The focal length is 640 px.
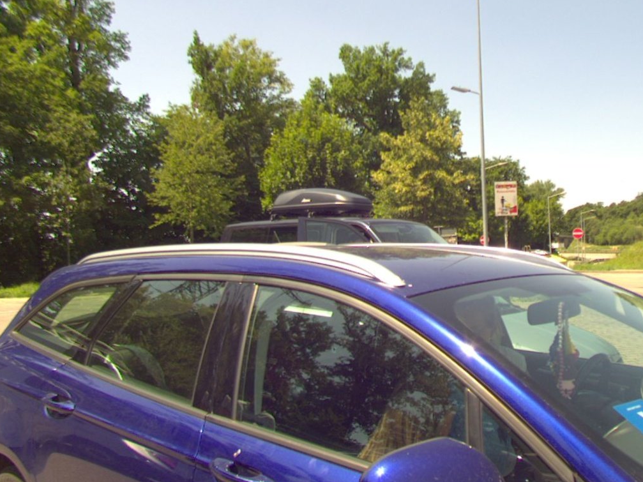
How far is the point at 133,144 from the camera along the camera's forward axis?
138 ft

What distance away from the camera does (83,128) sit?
105 ft

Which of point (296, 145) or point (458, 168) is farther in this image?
point (296, 145)

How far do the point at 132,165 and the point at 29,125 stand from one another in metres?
12.3

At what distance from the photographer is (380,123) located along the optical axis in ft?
232

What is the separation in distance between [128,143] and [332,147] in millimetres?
13437

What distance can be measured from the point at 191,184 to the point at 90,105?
950 centimetres

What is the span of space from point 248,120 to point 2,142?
26.0 metres

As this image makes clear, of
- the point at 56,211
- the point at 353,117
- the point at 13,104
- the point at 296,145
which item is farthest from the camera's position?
the point at 353,117

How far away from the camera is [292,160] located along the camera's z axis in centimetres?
3551

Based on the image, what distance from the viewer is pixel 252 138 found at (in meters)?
50.3

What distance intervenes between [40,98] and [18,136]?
6.08 m

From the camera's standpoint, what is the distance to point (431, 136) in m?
23.9

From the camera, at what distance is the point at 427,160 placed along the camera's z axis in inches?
955

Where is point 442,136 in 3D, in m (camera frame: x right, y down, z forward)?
(4.70, -3.88, 24.03)

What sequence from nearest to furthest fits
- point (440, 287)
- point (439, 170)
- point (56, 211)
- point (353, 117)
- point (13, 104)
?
1. point (440, 287)
2. point (439, 170)
3. point (13, 104)
4. point (56, 211)
5. point (353, 117)

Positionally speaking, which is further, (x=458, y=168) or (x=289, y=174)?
(x=289, y=174)

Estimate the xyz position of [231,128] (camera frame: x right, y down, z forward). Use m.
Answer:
(-6.45, -8.04, 47.70)

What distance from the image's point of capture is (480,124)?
2657cm

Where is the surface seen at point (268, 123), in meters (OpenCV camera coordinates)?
(-3.90, -8.76, 49.50)

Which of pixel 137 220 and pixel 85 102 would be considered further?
pixel 137 220

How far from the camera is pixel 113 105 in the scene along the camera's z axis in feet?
126

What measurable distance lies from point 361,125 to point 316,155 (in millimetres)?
39227
